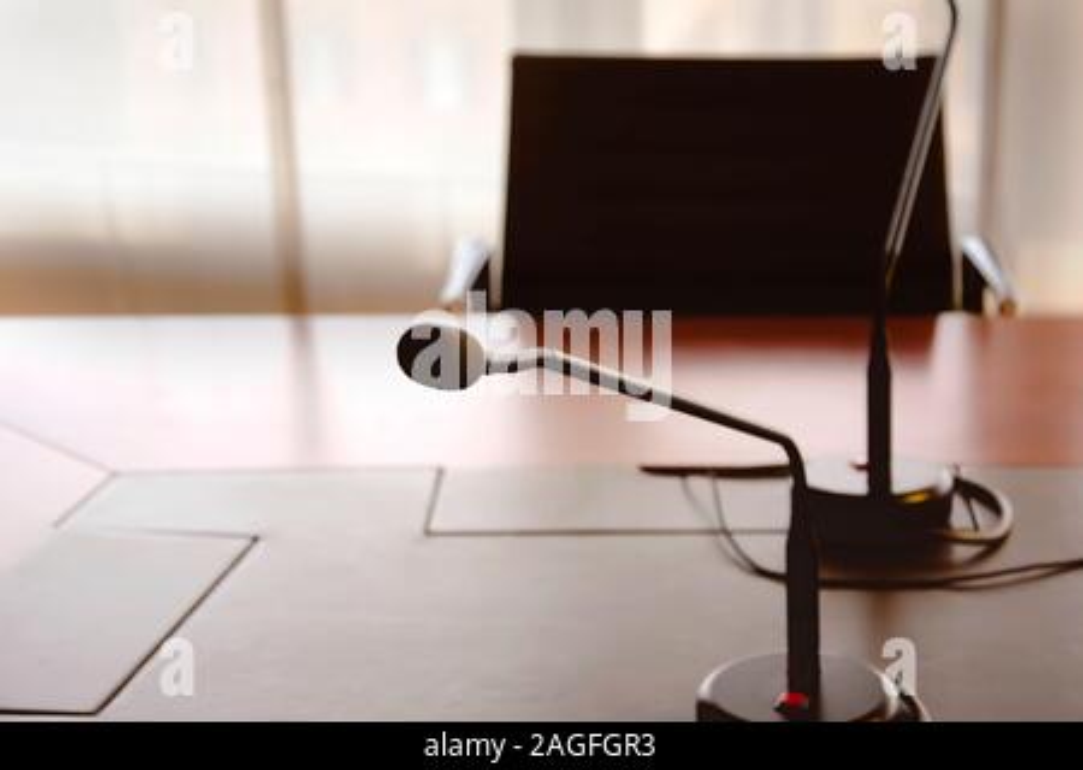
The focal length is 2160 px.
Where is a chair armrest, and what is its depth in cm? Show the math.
Location: (990, 273)
Edge pixels: (968, 237), (1014, 314)
Span in pixels = √((1014 − 968)² + (314 − 237)²) = 90 px
Real span ≈ 9.9 cm
Distance from the camera = focal length × real span / span in pixels = 2160 × 9.9 / 90 = 237.6 cm
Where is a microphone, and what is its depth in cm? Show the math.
Location: (802, 583)
Edge pixels: (422, 323), (903, 718)
Span in pixels = √((903 − 422)² + (718 − 323)²) = 622 px
Real span ≈ 34.9 cm
Distance from the camera = focal length × real span / span in pixels = 2160 × 34.9 / 622 = 121.2 cm
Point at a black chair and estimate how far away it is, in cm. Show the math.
Location: (718, 191)
Edge pixels: (511, 181), (944, 200)
Span in pixels = √((944 − 511)² + (200 − 181)²) = 433 px
Real span ≈ 49.6 cm
Distance from the camera = focal length × real span / span in pixels = 2160 × 49.6 / 433 = 247.4 cm
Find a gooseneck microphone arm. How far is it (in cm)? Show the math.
Location: (800, 508)
Edge pixels: (547, 350), (819, 696)
Span in pixels = √((819 − 547)² + (696 − 350)²) = 440 px
Real span ≈ 24.6 cm
Distance from the camera = focal length × real span / span in pixels = 2160 × 24.6 / 440 = 120.8 cm
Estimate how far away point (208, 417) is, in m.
1.874
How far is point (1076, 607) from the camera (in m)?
1.381
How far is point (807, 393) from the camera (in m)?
1.908
